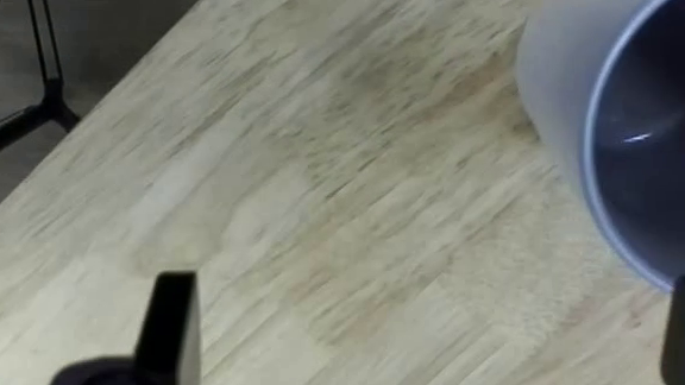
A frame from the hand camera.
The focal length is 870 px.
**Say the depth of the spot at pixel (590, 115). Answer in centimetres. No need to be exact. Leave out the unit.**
19

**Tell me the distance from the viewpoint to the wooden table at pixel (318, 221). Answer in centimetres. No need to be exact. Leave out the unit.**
34

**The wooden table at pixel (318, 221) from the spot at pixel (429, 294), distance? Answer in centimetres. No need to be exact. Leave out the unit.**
5

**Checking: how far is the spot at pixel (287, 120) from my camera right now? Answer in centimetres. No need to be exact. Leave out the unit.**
33

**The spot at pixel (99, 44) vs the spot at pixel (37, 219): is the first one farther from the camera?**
yes

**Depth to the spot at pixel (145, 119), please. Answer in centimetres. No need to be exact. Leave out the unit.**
33

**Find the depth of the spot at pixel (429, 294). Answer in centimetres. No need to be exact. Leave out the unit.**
35

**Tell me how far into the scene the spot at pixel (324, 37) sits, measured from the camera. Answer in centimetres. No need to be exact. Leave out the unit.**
32

